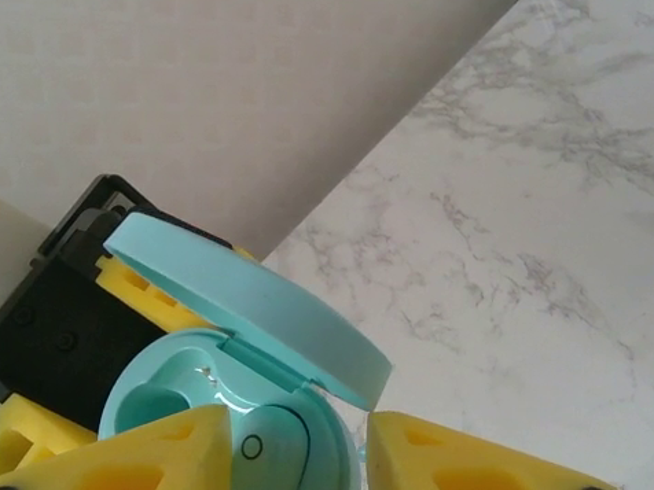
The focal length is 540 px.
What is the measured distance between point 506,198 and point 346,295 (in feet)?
0.64

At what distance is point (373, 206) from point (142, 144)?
28.8 cm

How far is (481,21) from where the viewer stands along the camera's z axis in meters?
0.77

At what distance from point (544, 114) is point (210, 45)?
0.38 metres

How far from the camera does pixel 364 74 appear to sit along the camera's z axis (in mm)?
738

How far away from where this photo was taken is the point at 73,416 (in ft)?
0.49

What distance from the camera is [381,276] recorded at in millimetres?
584

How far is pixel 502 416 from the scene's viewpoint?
429 mm

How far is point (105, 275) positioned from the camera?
0.14 metres

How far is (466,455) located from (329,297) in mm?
541

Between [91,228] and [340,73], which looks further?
[340,73]

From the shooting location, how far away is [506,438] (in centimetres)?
41.8

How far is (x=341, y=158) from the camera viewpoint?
0.77 m

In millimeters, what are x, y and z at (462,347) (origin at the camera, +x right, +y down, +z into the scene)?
(117, 90, 482)

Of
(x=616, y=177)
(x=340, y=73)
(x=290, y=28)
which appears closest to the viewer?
(x=616, y=177)

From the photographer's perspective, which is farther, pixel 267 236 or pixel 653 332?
pixel 267 236

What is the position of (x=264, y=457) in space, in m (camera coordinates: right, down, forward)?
(-0.011, 0.038, 0.097)

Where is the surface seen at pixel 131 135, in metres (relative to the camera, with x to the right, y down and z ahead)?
(-0.232, -0.130, 0.627)

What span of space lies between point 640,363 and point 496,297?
125 mm

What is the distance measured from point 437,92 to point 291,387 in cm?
66.0

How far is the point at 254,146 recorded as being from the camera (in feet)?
2.33

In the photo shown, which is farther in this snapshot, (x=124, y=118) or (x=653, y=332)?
(x=124, y=118)

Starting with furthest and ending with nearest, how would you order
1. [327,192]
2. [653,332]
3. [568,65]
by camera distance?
[327,192] → [568,65] → [653,332]
